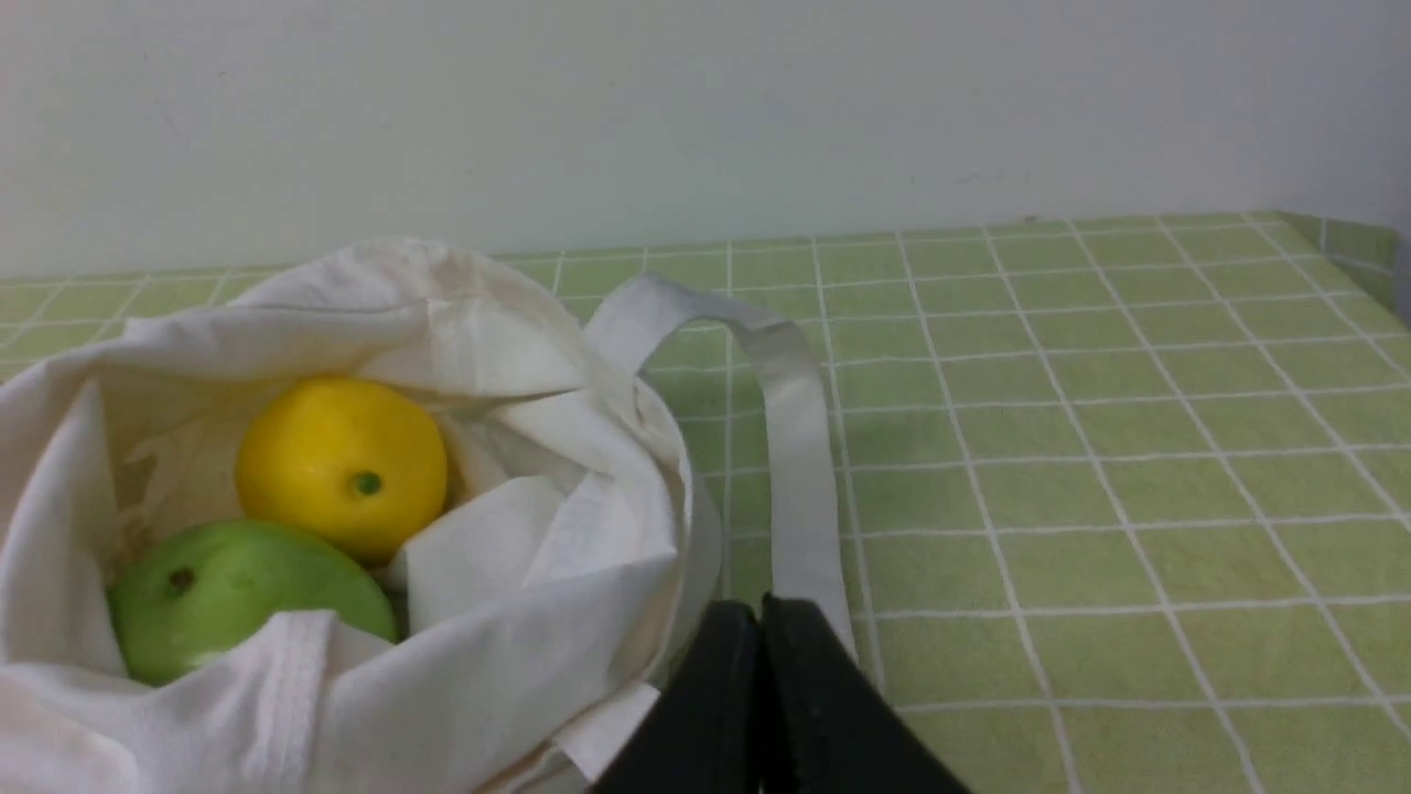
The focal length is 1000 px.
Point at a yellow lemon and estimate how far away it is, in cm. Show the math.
Pixel: (342, 462)
Edges: (251, 423), (449, 504)
Apparent size = sqrt((449 - 251)**2 + (504 - 423)**2) = 214 px
Physical size ~ 6.3 cm
Depth = focal length * physical size / apparent size = 1000 * 6.3 / 214 = 29.4 cm
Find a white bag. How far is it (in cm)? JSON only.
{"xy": [528, 617], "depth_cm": 23.5}
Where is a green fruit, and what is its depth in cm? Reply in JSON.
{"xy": [238, 590], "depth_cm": 25.1}
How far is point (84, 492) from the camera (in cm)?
25.5
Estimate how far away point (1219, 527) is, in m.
0.371
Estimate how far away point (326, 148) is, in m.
0.551
